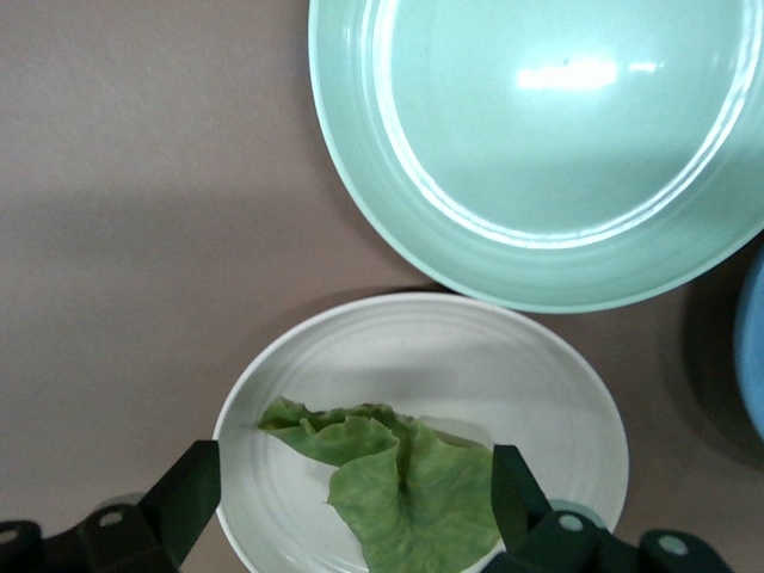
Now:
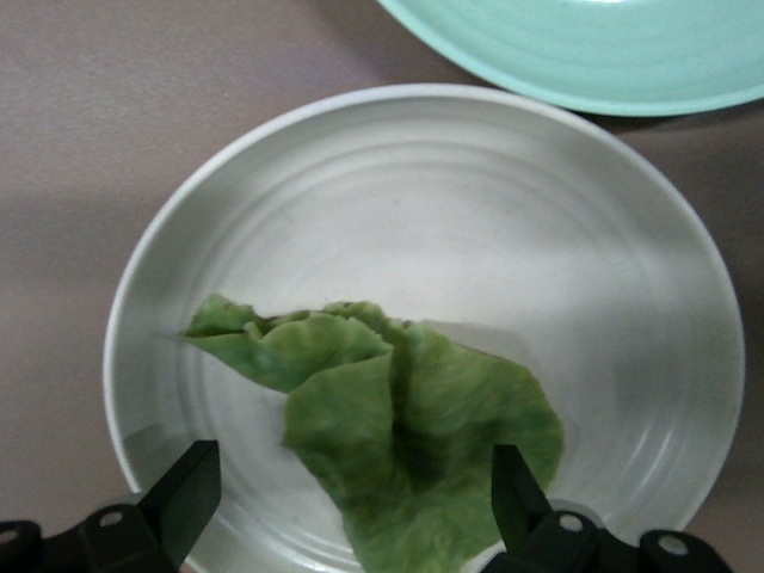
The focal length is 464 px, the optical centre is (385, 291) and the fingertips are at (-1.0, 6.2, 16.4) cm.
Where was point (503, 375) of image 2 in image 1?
[472, 456]
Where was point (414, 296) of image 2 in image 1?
[415, 401]
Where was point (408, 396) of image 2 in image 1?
[409, 469]
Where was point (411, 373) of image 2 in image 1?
[411, 453]
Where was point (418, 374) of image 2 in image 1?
[416, 455]
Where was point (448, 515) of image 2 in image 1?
[436, 547]
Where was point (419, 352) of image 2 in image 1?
[417, 440]
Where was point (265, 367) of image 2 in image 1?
[312, 447]
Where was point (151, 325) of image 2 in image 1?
[238, 420]
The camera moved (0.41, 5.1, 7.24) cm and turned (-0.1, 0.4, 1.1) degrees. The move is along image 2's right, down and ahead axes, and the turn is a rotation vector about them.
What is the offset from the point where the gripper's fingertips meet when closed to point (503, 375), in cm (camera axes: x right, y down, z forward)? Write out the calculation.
Same point in image 1: (472, 456)
Lens distortion: small
Corrected for the turn = (472, 456) rotated by (0.1, -0.4, -1.1) degrees = (472, 453)
Shift in y = 453 - 375 = 78 px
Pixels from centre = 453 - 291 = 162 px
Depth = (focal length · move down - pixels from centre · move ahead) / shift = (464 · 5.1 - 162 · 7.24) / 78 = (2366.4 - 1172.88) / 78 = 1193.52 / 78 = 15.3 cm
Right of the camera = (x - centre x) · depth / focal length = (503 - 385) · 15.3 / 464 = 3.9 cm
Down from the camera = (y - centre y) · depth / focal length = (375 - 291) · 15.3 / 464 = 2.8 cm
From the fingertips = (right, down, depth) - fingertips = (3.9, 2.8, 15.3) - (-1.0, 6.2, 16.4) = (4.9, -3.4, -1.1) cm
Between the fingers? no
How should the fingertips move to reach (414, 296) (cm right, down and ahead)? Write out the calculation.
Same point in image 1: (415, 401)
Lens distortion: small
Corrected for the turn = (415, 401) rotated by (0.1, -0.4, -1.1) degrees = (414, 400)
Shift in y = 400 - 296 = 104 px
Pixels from centre = 400 - 291 = 109 px
Depth = (focal length · move down - pixels from centre · move ahead) / shift = (464 · 5.1 - 109 · 7.24) / 104 = (2366.4 - 789.16) / 104 = 1577.24 / 104 = 15.2 cm
Right of the camera = (x - centre x) · depth / focal length = (414 - 385) · 15.2 / 464 = 0.9 cm
Down from the camera = (y - centre y) · depth / focal length = (296 - 291) · 15.2 / 464 = 0.2 cm
From the fingertips = (right, down, depth) - fingertips = (0.9, 0.2, 15.2) - (-1.0, 6.2, 16.4) = (1.9, -6.0, -1.2) cm
Between the fingers? no
